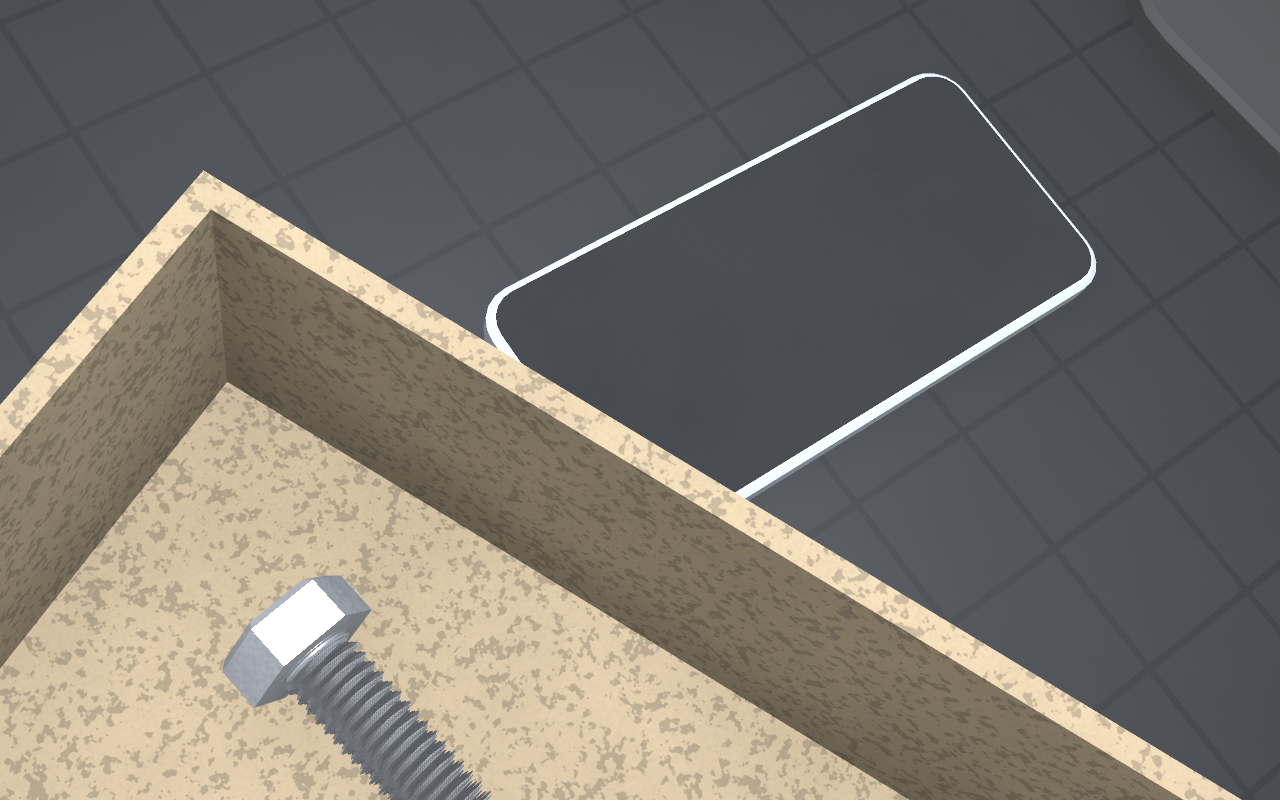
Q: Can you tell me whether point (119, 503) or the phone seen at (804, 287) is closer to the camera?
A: Point (119, 503)
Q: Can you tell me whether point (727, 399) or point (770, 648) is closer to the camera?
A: Point (770, 648)
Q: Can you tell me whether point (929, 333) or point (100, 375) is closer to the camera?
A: Point (100, 375)
